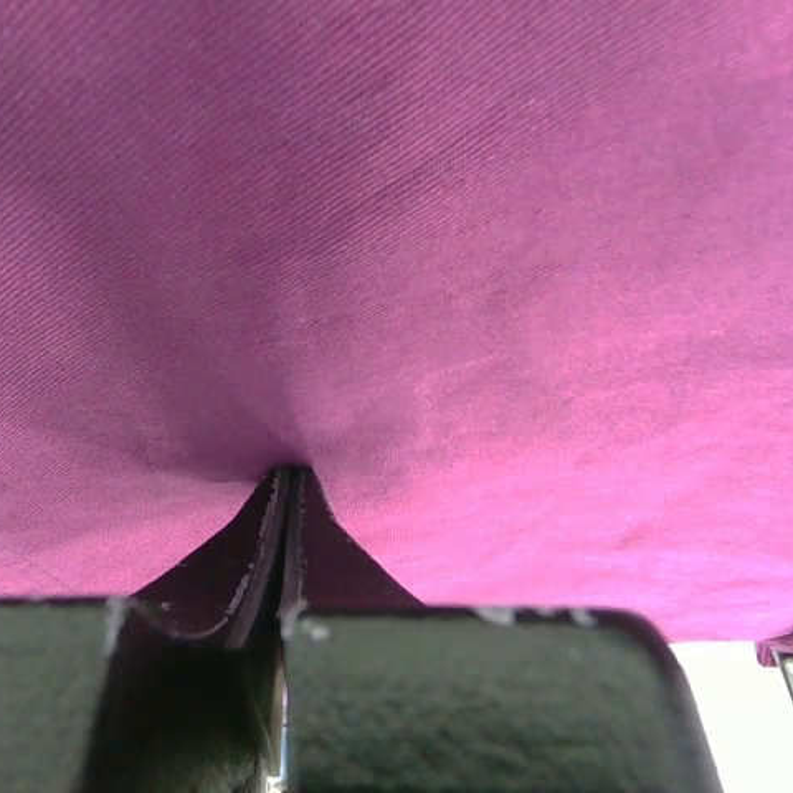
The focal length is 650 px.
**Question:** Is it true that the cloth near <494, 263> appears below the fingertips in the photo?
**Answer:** No.

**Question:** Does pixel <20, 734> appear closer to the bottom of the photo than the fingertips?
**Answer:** Yes.

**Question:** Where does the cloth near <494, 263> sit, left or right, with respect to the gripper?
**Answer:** I'm going with right.

